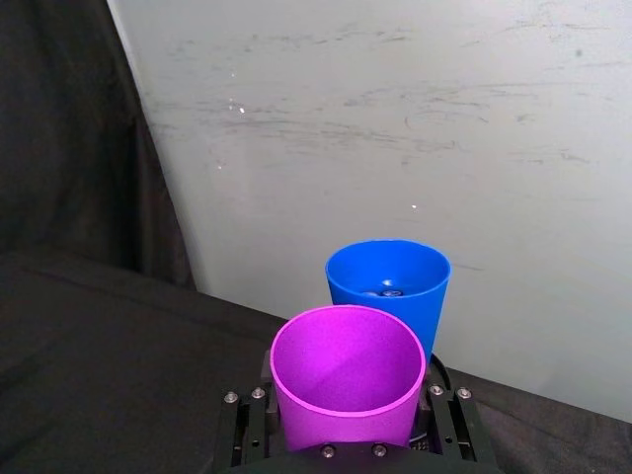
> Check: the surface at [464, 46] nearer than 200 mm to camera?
no
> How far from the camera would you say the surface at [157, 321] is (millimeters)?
462 mm.
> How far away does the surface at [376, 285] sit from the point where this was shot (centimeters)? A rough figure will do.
23 cm.
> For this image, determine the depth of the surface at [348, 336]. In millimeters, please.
I'd say 157 mm.
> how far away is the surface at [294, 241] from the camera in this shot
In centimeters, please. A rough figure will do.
About 77 cm.
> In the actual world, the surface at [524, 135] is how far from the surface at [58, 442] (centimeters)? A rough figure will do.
Around 58 cm, point to point.
